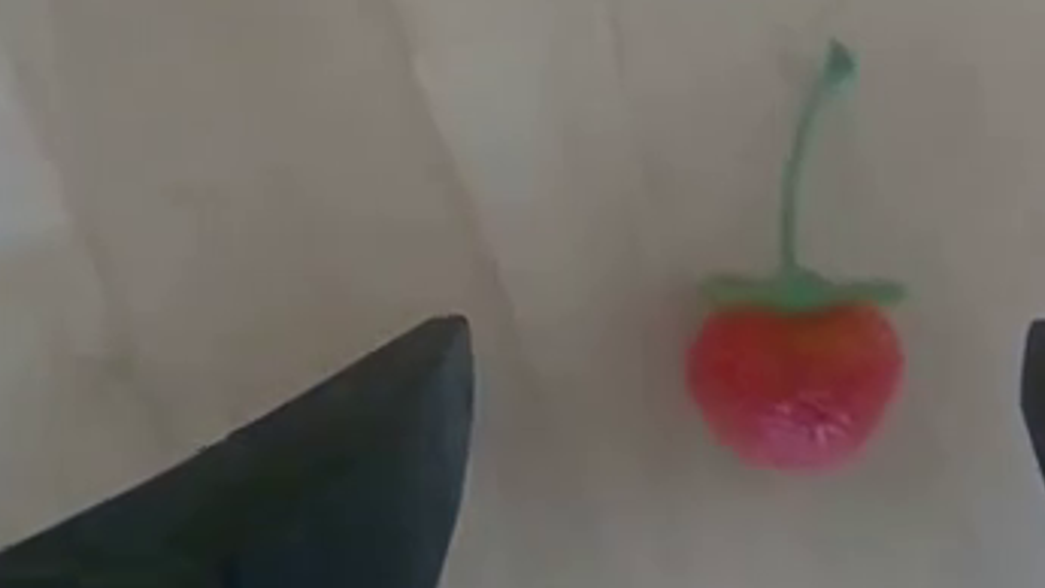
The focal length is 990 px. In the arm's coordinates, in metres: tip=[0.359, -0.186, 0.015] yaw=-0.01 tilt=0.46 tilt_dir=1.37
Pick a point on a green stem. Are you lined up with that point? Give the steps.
Green stem: pixel (792, 289)
Where the gripper would land: (710, 381)
Error right in the image ~ 0.012 m
Error up in the image ~ 0.012 m
Image right, in the arm's axes = (cos(yaw), sin(yaw)) = (cos(-0.01), sin(-0.01)) = (1.000, -0.010)
Image up, in the arm's axes = (-sin(yaw), cos(yaw)) = (0.010, 1.000)
Move = error right * image right + error up * image up = 0.012 * (1.000, -0.010) + 0.012 * (0.010, 1.000) = (0.012, 0.012) m
New position = tip + move = (0.359, -0.186) + (0.012, 0.012) = (0.371, -0.174) m
Length of the move = sqrt(0.012**2 + 0.012**2) = 0.017 m
Lined up (within 0.02 m)? 0.017 < 0.02, so yes
